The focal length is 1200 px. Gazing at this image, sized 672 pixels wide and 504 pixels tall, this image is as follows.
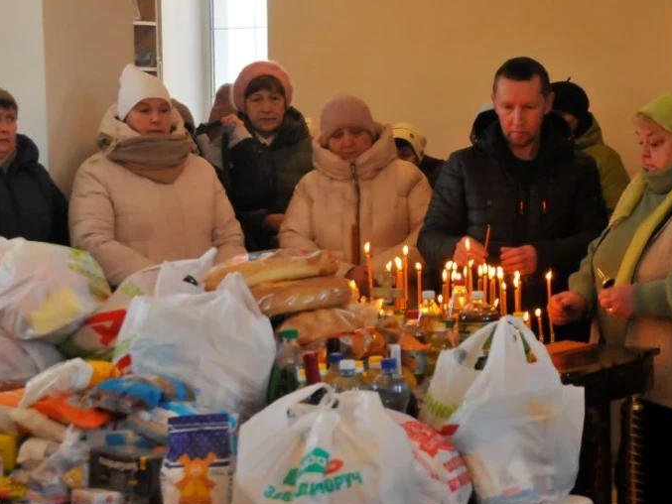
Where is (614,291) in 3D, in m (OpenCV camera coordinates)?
(0.77, 0.11, 3.30)

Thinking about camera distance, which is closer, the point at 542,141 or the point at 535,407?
the point at 535,407

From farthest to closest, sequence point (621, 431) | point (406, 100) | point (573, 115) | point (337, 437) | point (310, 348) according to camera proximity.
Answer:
point (406, 100) > point (573, 115) > point (621, 431) > point (310, 348) > point (337, 437)

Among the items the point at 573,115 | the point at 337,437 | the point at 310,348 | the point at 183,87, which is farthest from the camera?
the point at 183,87

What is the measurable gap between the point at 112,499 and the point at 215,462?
0.20 meters

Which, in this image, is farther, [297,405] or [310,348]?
[310,348]

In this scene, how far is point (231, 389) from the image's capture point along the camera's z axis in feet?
8.12

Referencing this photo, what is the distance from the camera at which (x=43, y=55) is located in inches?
160

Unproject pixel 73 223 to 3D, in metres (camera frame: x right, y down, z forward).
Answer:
(-0.85, -0.09, 3.93)

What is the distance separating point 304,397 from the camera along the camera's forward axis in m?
2.11

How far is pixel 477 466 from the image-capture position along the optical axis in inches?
88.3

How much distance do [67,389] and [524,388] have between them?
0.88 meters

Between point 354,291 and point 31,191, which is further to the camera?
point 31,191

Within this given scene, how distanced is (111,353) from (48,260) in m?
0.27

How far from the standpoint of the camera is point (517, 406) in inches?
88.9

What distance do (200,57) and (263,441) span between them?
24.1 ft

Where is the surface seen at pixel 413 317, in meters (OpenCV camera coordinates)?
(0.21, 0.18, 3.23)

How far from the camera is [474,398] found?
7.40ft

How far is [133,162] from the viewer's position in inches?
157

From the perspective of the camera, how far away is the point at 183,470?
2079 mm

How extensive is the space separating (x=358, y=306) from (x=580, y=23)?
9.43 feet

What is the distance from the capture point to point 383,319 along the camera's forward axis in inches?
118

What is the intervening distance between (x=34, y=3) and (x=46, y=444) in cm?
222
